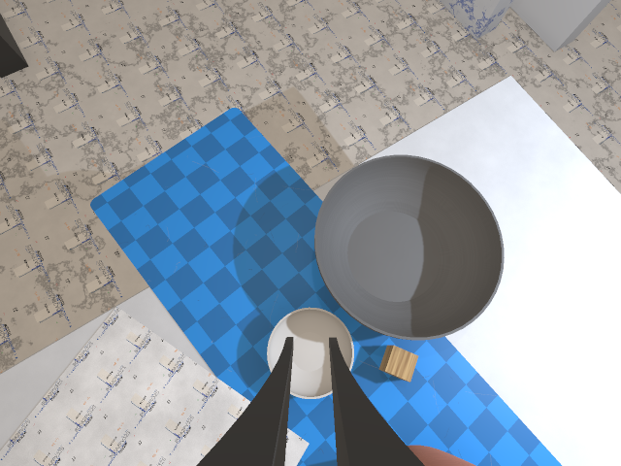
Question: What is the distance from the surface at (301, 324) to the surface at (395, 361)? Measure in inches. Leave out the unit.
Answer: 5

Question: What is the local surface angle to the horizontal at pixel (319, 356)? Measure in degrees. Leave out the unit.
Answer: 0

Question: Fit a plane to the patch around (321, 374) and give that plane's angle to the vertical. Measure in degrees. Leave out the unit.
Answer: 66

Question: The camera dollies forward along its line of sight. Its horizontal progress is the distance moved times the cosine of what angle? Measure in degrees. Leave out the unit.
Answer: 73

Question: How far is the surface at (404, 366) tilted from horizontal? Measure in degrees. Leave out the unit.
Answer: 0

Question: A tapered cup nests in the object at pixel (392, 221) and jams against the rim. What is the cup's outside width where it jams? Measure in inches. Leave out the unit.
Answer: 9

